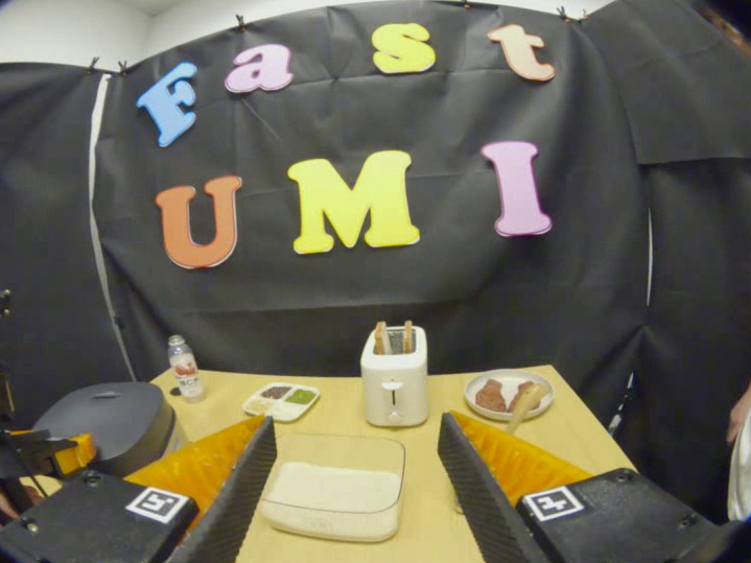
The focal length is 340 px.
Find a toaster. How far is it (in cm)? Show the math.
Position in the image: (393, 370)
Edge pixels: (363, 377), (427, 375)
Apparent size = √((427 - 363)² + (377 - 375)²) = 64 px
True size ≈ 11.7 cm
Depth = focal length · true size / apparent size = 340 · 11.7 / 64 = 62.2 cm
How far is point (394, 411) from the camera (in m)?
0.594
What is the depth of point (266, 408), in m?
0.695
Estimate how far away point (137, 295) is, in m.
0.955
